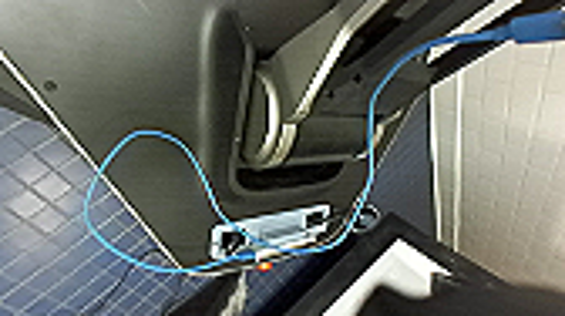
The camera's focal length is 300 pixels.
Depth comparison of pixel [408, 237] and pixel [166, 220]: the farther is pixel [408, 237].
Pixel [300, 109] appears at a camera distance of 297 mm.
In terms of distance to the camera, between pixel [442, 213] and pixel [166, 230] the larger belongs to pixel [442, 213].
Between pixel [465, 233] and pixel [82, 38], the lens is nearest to pixel [82, 38].
